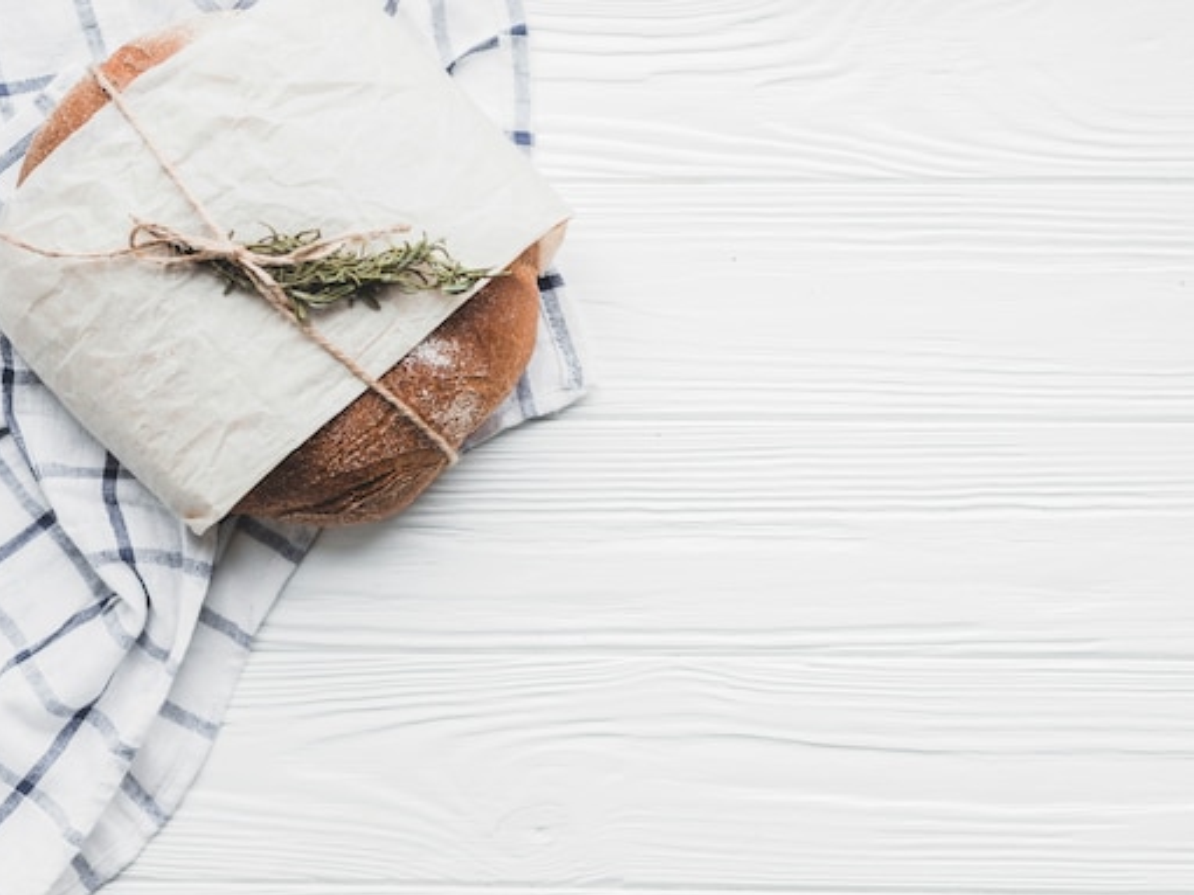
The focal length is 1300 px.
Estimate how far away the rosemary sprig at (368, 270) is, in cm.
76.3
